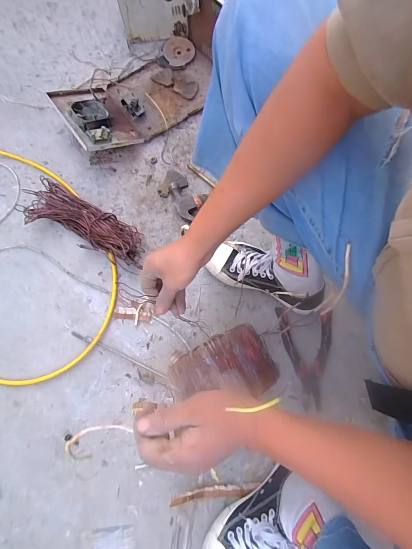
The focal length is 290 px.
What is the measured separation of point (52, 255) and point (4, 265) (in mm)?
104

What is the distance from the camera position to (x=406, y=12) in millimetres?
163

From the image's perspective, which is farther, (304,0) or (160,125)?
(160,125)

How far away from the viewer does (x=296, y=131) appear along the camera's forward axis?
0.887 ft

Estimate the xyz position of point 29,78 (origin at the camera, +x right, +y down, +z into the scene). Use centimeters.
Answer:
(-49.1, -54.4, 80.2)

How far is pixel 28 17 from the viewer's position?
2.903ft

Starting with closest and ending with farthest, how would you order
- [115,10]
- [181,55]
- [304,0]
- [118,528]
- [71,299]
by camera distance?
[304,0]
[118,528]
[71,299]
[181,55]
[115,10]

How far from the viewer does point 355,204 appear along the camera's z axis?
33.2 cm

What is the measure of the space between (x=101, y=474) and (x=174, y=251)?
43.5cm

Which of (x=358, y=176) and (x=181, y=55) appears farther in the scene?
(x=181, y=55)

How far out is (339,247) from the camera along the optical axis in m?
0.360

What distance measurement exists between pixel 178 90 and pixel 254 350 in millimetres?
703

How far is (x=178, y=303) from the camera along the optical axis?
1.433ft

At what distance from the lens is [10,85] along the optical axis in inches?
31.31

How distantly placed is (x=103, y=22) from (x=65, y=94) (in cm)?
36.2

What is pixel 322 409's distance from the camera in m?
0.539

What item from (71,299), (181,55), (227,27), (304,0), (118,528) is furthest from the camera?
(181,55)

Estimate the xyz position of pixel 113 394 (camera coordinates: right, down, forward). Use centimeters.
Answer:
(-17.8, 23.1, 55.4)

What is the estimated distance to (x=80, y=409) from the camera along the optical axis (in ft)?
1.781

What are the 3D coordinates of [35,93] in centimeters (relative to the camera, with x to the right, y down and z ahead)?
(-46.9, -49.8, 79.2)

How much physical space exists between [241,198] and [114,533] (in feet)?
1.894

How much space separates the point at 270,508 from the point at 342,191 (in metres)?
0.456

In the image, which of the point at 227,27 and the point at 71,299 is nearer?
the point at 227,27
